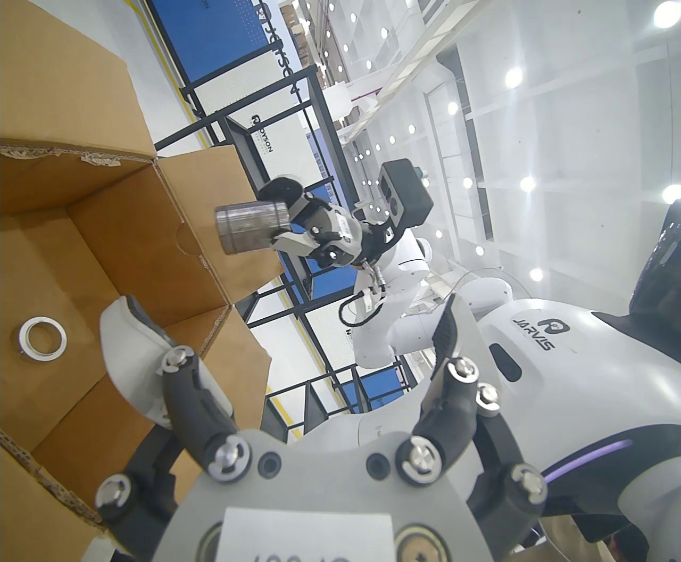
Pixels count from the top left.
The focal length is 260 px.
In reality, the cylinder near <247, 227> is 4.6cm wide.
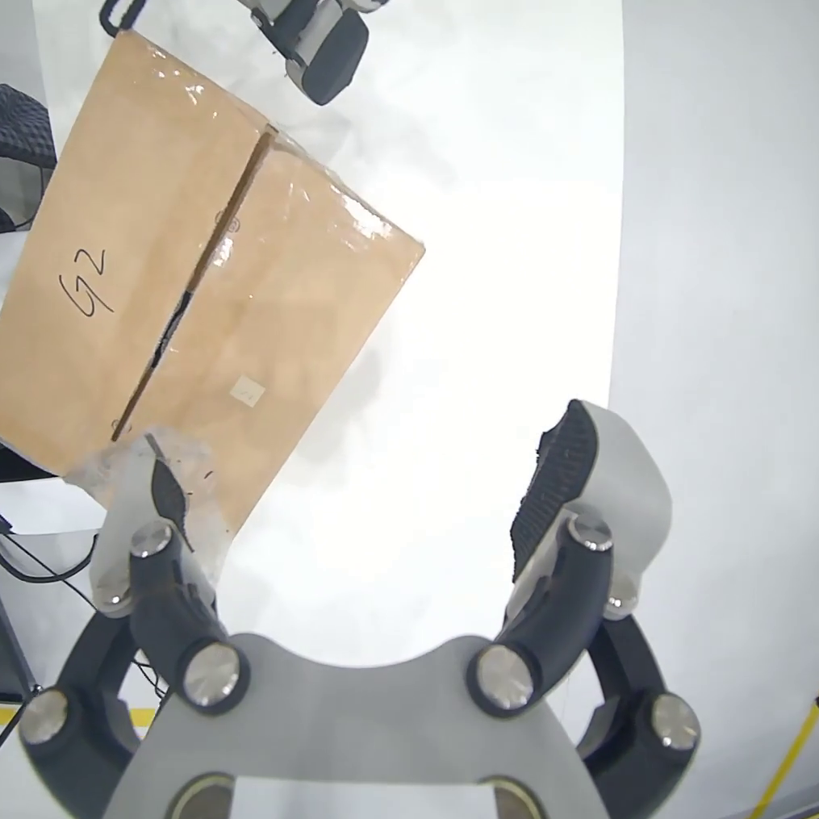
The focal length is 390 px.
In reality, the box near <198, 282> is 23.4cm wide.
